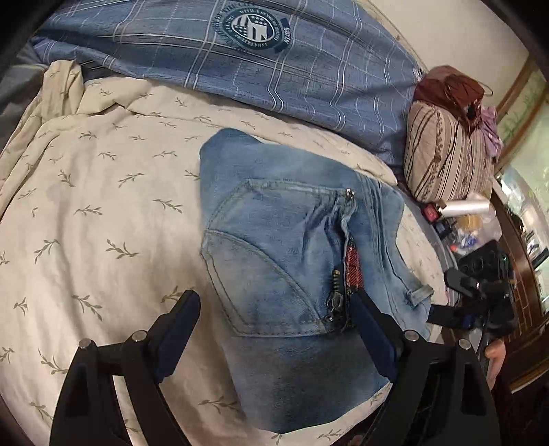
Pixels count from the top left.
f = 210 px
I'd like the distance from the camera to pixel <224, 270>. Give it in cm. Use a full sentence.
Answer:
The scene depth at pixel <224, 270> is 12 cm.
How far off is pixel <183, 364> from whoever took this picture (cm)? Use a full sentence.
Answer:
Along the camera's viewing axis, pixel <183, 364> is 10 cm out.
Give me the depth of pixel <258, 239>. Give it in cm. Use a full sentence.
Answer:
Seen from the camera, pixel <258, 239> lies at a depth of 12 cm.
